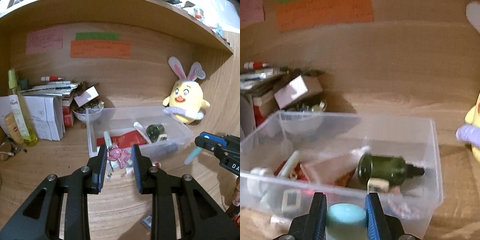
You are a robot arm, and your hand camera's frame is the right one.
depth of the bin at (433,166)
I need it in inches.
=> 8.6 inches
Given 20 inches, is the dark green bottle at (383,168) nearer the camera than that? Answer yes or no.
=> yes
Is the point at (422,223) less than 10 inches from the camera? Answer yes or no.
=> yes
For this image, determine the depth of the point at (438,186). I need it in inches.
=> 7.0 inches
From where this photo was taken, how far away is the point at (280,53) (inches)?
=> 17.4 inches
